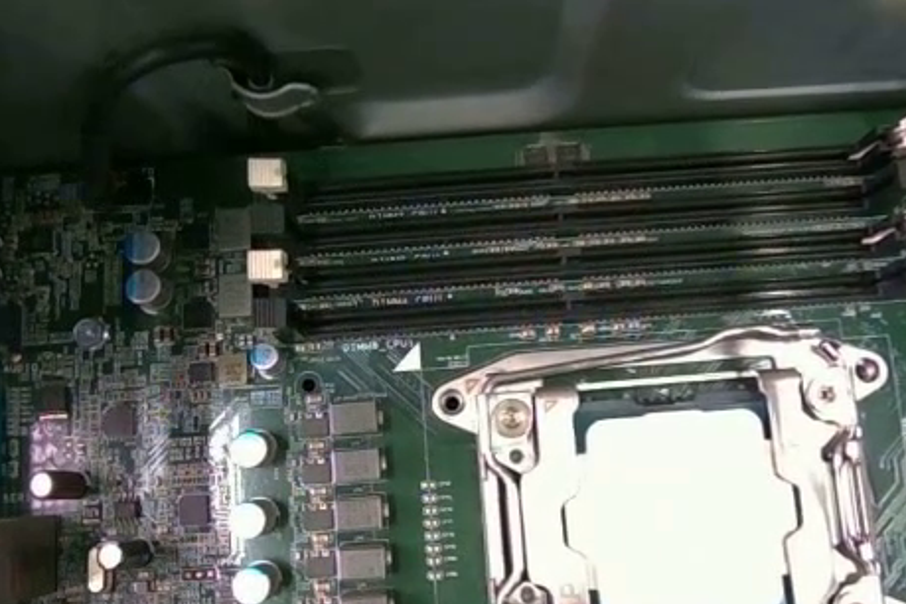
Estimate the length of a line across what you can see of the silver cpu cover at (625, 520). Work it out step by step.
Actual size ~ 8.3 cm
Edge pixels: (486, 541), (867, 485)
Size in the image = sqrt((867 - 486)**2 + (541 - 485)**2) = 385 px
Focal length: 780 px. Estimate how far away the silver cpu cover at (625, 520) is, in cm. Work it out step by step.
Distance = focal length * actual size / size in the image = 780 * 8.3 / 385 = 16.8 cm
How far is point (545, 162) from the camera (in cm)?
18.4
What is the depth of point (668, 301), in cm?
17.9
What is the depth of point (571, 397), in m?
0.170
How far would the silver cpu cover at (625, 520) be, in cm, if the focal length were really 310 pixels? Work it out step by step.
Distance = focal length * actual size / size in the image = 310 * 8.3 / 385 = 6.7 cm
